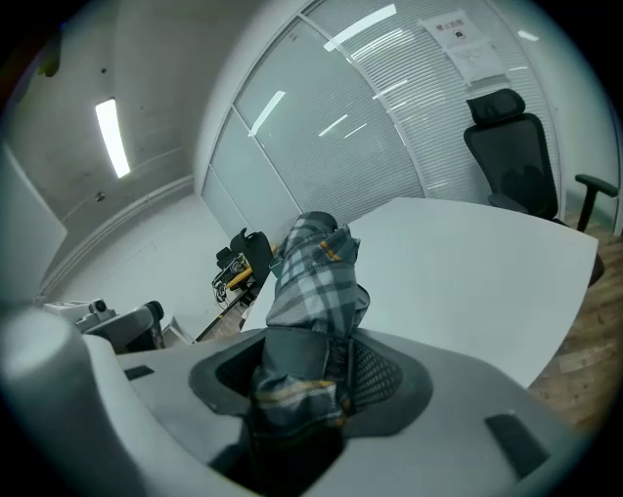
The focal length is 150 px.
> For point 273,295 and point 184,236, which is farther from the camera?
point 184,236
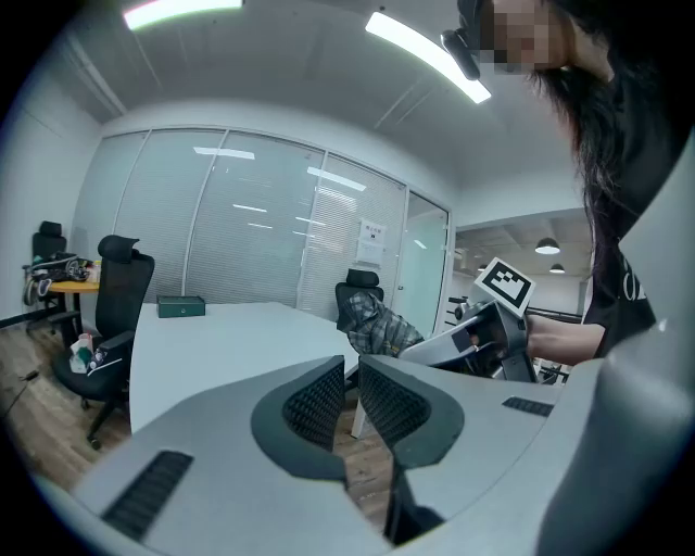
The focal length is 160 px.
> For point 426,307 and point 207,251, which is farther from the camera?
point 426,307
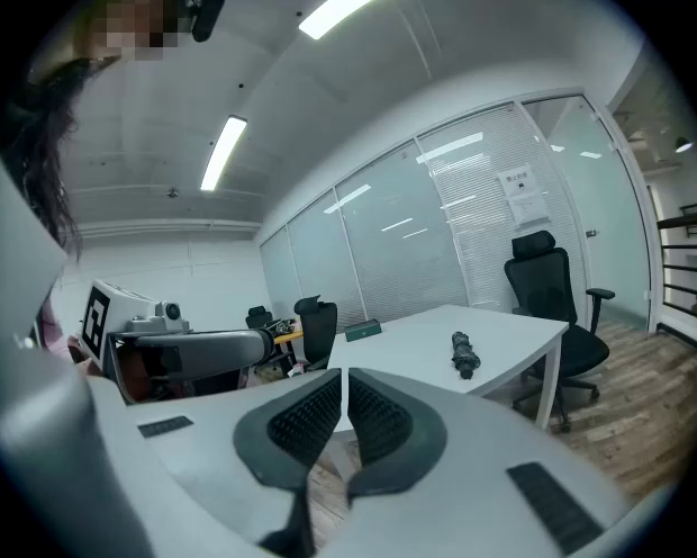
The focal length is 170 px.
> For point 292,196 and point 340,226, which is farther from the camera?
point 292,196
